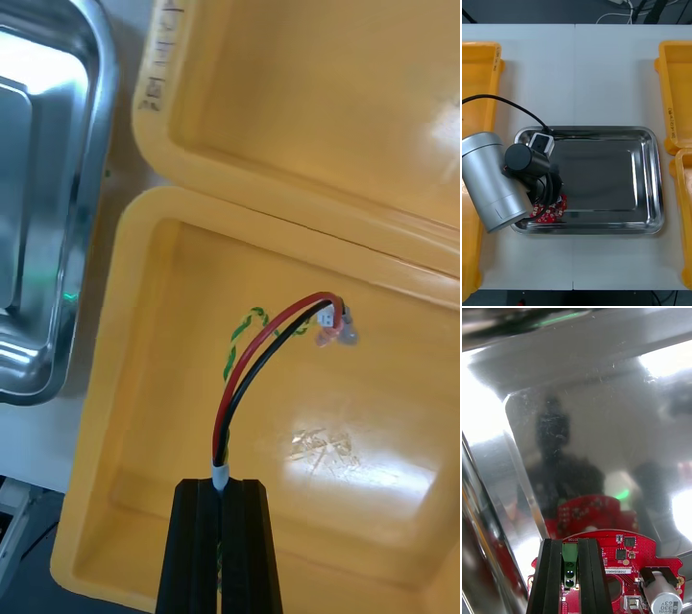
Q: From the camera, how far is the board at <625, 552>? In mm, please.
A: That's 119 millimeters.
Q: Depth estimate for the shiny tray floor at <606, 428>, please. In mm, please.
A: Maybe 120 millimeters.
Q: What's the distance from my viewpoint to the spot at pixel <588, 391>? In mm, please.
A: Somewhere near 115 millimeters.
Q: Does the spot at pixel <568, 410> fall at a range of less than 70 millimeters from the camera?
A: No.
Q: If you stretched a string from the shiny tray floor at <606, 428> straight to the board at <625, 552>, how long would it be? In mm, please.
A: My estimate is 80 millimeters.
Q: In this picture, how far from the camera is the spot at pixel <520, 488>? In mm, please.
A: Its depth is about 121 millimeters.
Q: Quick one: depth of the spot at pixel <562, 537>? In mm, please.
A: Depth: 130 millimeters.
